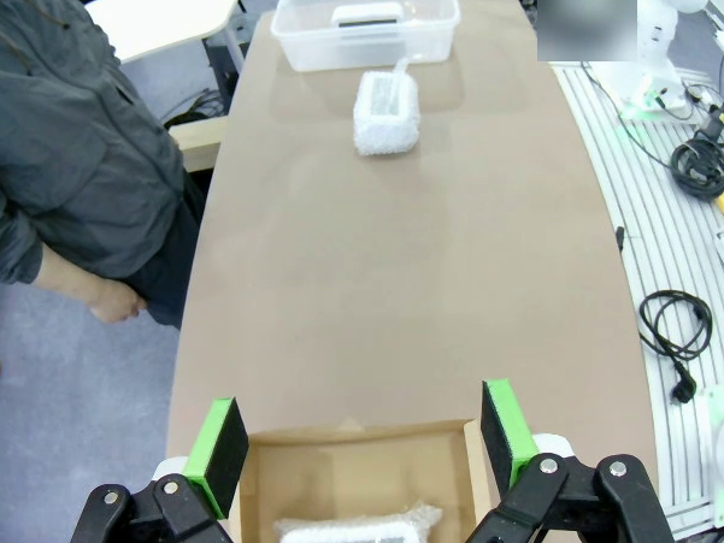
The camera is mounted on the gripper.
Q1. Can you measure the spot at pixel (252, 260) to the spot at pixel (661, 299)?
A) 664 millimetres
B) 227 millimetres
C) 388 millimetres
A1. A)

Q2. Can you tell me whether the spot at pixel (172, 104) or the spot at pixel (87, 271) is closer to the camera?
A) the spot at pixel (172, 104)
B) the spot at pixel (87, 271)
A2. B)

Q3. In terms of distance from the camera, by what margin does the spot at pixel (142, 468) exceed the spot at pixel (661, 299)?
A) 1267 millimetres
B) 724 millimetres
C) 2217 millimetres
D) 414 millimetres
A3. B)

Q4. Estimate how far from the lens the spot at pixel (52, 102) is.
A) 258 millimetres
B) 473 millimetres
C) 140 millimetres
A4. B)

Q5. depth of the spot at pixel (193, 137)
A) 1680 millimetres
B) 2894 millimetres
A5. A)

